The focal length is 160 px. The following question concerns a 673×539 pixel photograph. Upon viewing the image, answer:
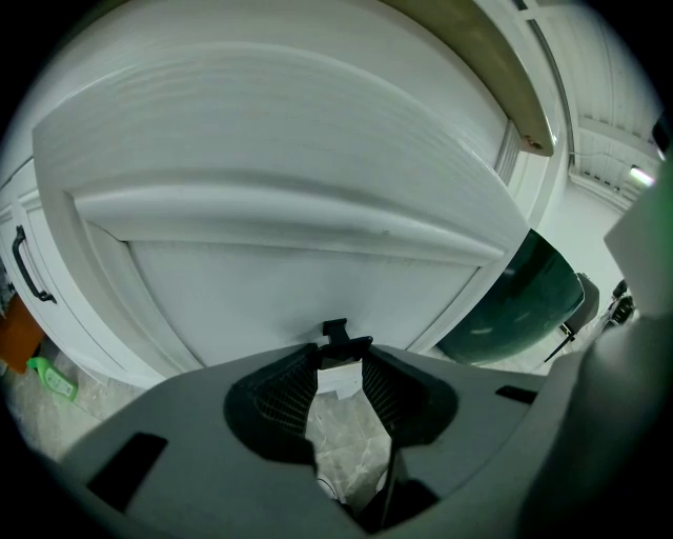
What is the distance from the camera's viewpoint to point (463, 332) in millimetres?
584

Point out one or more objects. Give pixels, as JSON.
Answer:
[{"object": "white panel", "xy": [284, 158]}]

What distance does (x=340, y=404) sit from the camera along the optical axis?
406mm

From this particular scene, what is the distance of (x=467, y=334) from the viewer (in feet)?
1.863

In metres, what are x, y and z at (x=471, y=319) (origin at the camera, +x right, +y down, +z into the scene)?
(0.577, 0.232, 0.546)

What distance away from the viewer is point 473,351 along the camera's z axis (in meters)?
0.560

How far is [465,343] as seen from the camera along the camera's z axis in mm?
584

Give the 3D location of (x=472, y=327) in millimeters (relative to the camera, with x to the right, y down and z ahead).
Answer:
(589, 272, 544)

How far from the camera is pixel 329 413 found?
0.384 metres

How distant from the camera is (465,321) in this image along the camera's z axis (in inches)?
22.49

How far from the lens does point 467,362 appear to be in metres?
0.605
